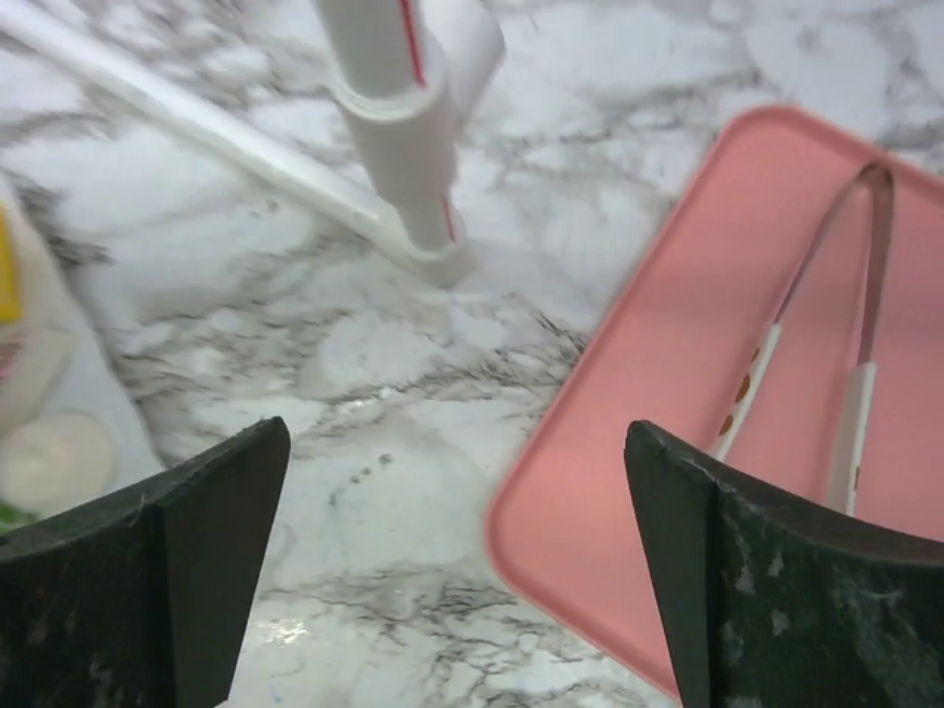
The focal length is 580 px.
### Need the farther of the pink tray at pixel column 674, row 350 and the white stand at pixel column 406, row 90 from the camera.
pink tray

